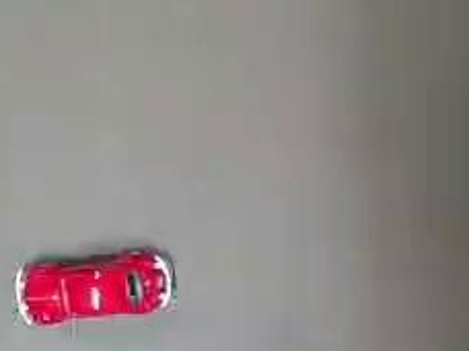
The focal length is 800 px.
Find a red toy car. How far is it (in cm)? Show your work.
Pixel: (130, 282)
Edges: (18, 294), (173, 279)
Apparent span = √((173 − 18)² + (294 − 279)²) = 156 px
Real span ≈ 11.7 cm
Depth = focal length × real span / apparent span = 800 × 11.7 / 156 = 60.0 cm
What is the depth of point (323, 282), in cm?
61.8
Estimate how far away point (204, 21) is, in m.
0.59
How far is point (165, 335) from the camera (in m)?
0.62
